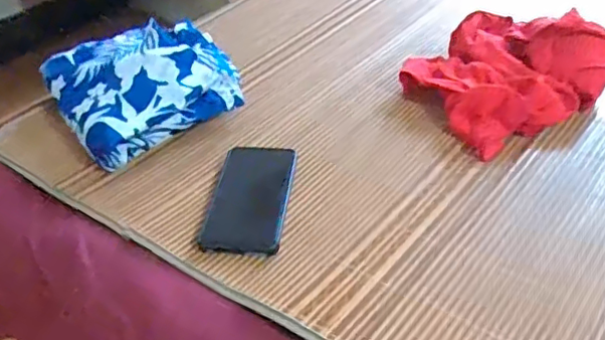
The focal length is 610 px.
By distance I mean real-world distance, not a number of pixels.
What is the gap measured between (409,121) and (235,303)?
330 millimetres

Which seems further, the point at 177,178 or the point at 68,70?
the point at 68,70

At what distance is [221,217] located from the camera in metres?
0.592

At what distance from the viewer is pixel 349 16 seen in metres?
0.981

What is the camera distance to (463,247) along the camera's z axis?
552mm

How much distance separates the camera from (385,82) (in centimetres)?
80.1

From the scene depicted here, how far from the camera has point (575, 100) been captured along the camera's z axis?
661mm

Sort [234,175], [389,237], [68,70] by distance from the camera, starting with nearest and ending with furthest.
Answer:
[389,237] → [234,175] → [68,70]

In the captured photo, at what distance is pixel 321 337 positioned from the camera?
478 mm

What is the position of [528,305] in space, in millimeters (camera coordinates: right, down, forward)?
(186, 111, 499)

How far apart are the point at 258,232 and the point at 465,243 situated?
196mm

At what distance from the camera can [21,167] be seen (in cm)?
67.6

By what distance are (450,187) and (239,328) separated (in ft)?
0.855

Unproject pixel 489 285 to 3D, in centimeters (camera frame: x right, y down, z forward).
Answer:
(16.0, 9.8, 51.7)

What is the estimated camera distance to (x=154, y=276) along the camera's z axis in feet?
1.779

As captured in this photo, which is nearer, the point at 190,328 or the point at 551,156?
the point at 190,328

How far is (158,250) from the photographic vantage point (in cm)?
56.3

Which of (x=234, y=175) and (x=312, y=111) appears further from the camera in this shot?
(x=312, y=111)

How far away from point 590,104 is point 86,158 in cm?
57.7

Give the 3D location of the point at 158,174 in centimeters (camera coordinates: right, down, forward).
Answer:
(-15.9, 0.5, 66.8)

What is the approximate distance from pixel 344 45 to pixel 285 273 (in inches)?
18.36

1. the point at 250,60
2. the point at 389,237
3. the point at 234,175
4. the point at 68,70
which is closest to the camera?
the point at 389,237

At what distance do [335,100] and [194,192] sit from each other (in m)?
0.236
